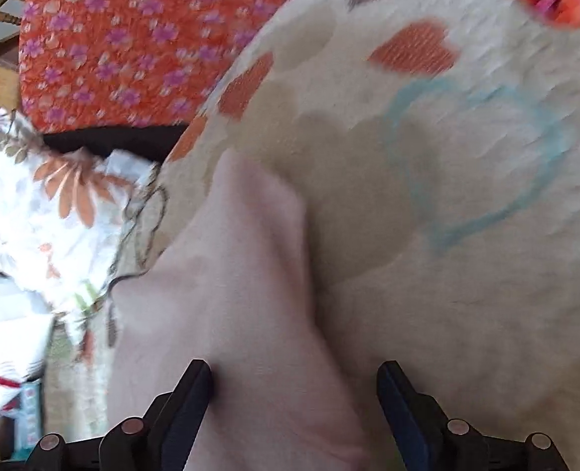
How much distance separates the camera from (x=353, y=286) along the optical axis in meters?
0.132

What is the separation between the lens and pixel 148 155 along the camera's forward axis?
0.439 meters

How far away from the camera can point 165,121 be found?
0.426m

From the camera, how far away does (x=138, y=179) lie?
42.2 centimetres

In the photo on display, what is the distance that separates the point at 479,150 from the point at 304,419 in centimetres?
12.9

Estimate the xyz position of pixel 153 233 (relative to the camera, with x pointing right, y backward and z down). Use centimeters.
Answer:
(-15.7, -33.1, -0.6)

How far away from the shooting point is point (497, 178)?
0.100 m

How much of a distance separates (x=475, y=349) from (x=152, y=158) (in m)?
0.484

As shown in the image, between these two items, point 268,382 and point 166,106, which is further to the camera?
point 166,106

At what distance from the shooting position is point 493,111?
0.351 ft

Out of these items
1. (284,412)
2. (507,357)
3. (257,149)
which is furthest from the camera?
(257,149)

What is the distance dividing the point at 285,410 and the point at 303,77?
0.702ft

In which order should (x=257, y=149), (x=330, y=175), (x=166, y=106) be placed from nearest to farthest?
1. (x=330, y=175)
2. (x=257, y=149)
3. (x=166, y=106)

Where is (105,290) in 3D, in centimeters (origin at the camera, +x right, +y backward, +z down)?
(-31.7, -45.0, 8.3)

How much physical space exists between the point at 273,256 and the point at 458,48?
0.153 m

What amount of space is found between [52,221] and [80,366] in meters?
0.347

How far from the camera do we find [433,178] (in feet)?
0.400

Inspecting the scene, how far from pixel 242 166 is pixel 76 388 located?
678 mm

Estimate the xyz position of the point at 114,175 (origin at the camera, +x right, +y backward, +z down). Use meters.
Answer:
(-0.263, -0.405, -0.101)

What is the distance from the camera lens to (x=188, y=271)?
0.195m

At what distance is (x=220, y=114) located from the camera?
0.966 feet

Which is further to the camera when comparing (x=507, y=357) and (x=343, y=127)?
(x=343, y=127)
